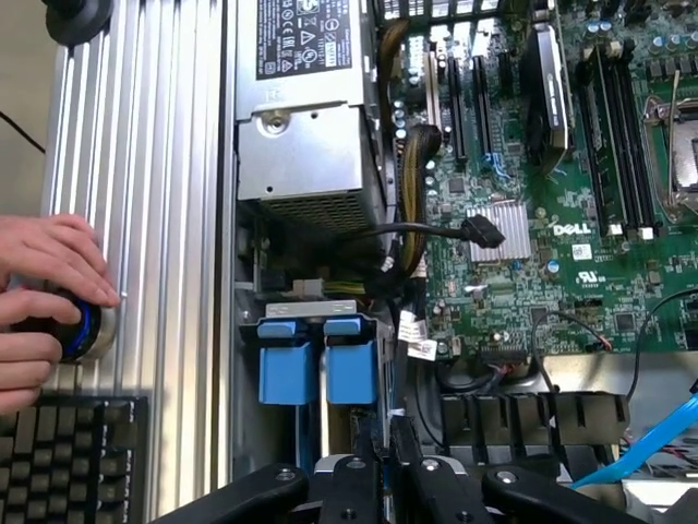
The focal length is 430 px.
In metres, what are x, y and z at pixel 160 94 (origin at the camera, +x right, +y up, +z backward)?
(-0.193, 0.178, -0.440)

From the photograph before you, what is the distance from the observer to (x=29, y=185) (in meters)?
1.429

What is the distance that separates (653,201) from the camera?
32.0 cm

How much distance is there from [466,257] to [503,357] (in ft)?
0.263

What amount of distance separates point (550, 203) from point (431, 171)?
96 millimetres

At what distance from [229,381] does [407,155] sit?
6.67 inches

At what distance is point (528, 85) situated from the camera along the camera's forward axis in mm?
313

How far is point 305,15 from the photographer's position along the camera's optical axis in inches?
8.82

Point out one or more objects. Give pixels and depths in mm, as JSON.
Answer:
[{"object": "keyboard", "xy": [65, 459], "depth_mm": 343}]

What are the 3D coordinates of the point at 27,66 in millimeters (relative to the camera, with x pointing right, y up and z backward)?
(-1171, 734, -1552)

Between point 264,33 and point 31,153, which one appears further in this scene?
point 31,153

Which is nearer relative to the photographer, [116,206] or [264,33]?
[264,33]

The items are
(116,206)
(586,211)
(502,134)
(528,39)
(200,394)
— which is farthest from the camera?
(116,206)

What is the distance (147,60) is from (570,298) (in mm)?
468

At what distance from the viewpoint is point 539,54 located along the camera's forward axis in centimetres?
28.6

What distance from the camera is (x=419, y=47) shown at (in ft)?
1.225

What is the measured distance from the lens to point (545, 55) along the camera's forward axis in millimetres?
282

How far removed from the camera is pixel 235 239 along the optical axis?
215mm
